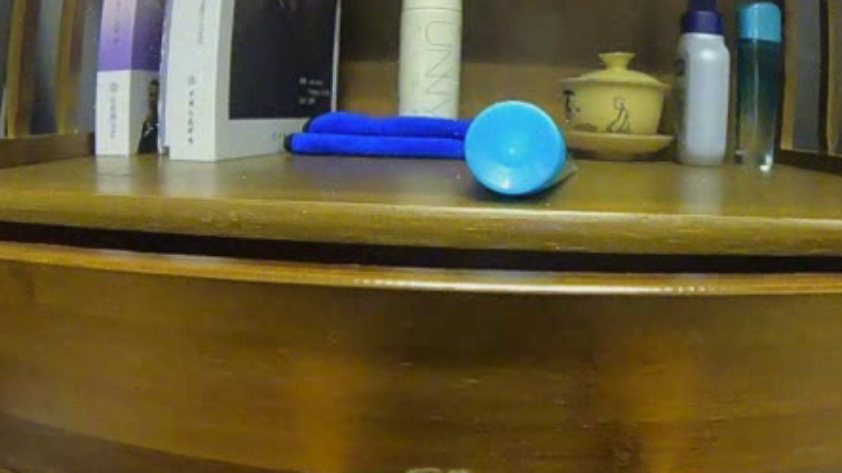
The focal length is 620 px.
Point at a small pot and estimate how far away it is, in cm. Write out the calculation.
Pixel: (614, 97)
Edges: (563, 93), (666, 93)
Apparent size = 666 - 563 = 103 px
Real size ≈ 7.1 cm
Distance = focal length * real size / apparent size = 620 * 7.1 / 103 = 42.7 cm
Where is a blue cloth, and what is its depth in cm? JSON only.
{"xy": [362, 126], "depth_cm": 38.8}
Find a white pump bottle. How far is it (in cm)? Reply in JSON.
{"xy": [428, 6], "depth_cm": 41.7}
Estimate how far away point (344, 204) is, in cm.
19.0
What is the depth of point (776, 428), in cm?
14.5
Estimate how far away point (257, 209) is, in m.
0.188
